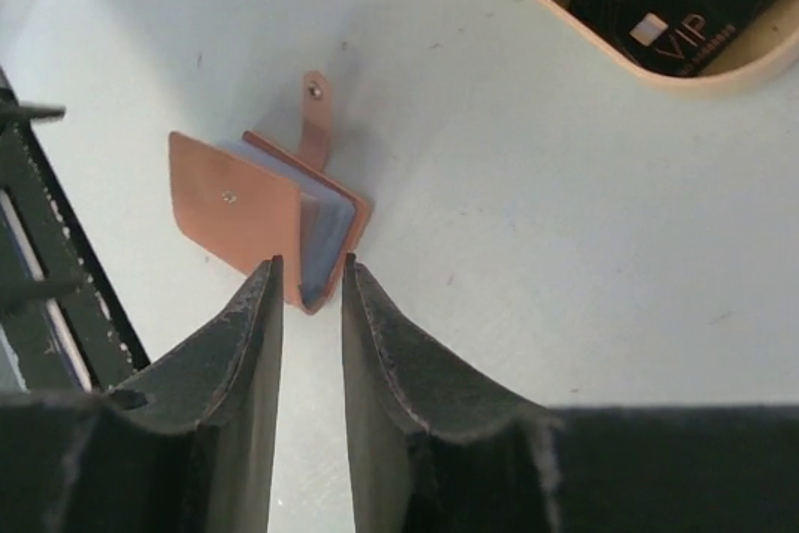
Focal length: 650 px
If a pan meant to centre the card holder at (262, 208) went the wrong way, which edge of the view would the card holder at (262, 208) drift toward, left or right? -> left
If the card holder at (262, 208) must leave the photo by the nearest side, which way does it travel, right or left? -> left
